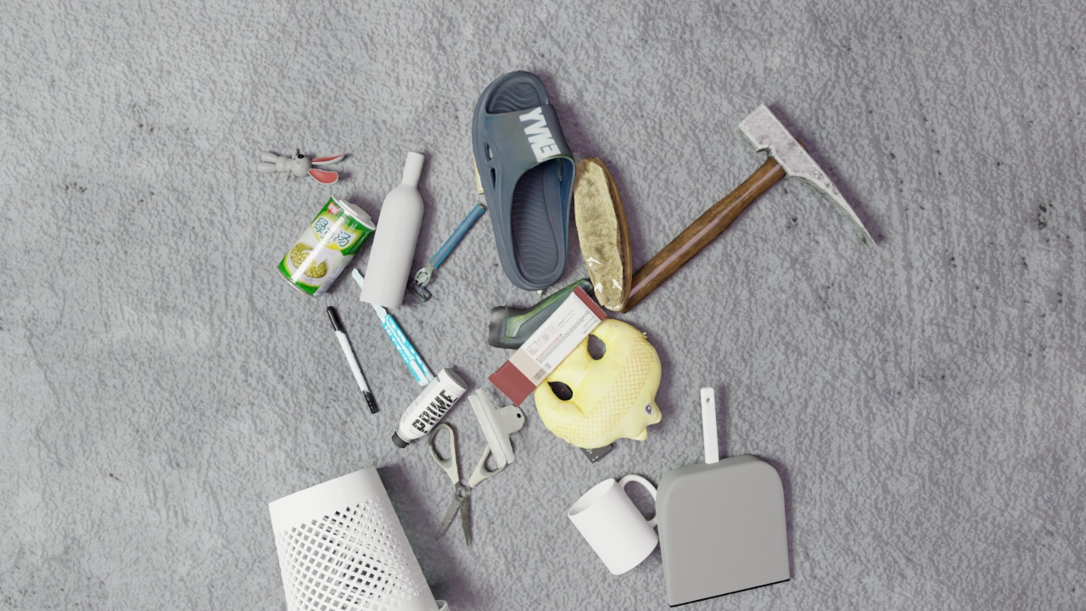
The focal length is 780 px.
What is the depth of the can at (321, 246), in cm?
98.0
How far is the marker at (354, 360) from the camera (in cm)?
101.4
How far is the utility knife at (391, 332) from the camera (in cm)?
100.5
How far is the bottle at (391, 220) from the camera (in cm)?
97.7
